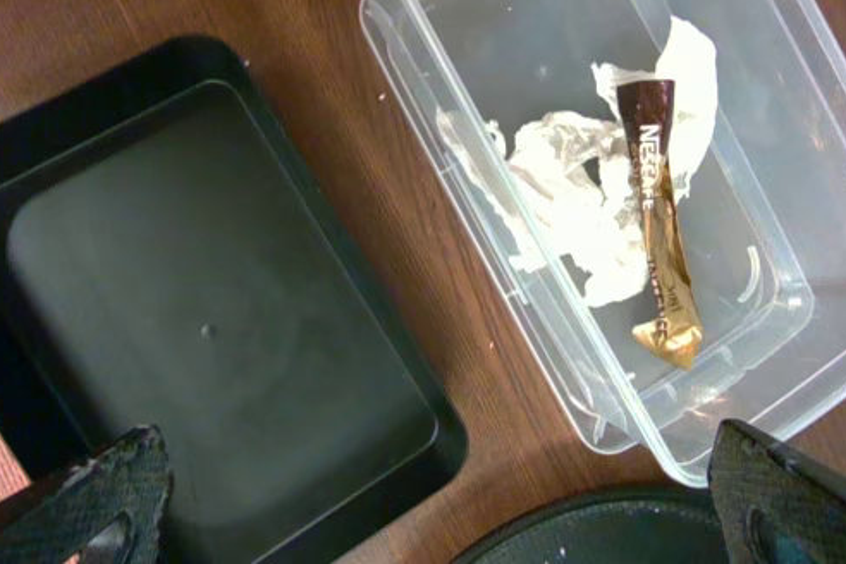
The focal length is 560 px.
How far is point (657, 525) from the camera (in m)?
0.352
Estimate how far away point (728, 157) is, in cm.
37.2
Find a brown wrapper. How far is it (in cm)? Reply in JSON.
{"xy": [671, 334], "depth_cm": 33.7}
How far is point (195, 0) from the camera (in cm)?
32.3
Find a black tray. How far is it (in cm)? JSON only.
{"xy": [136, 279], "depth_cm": 30.9}
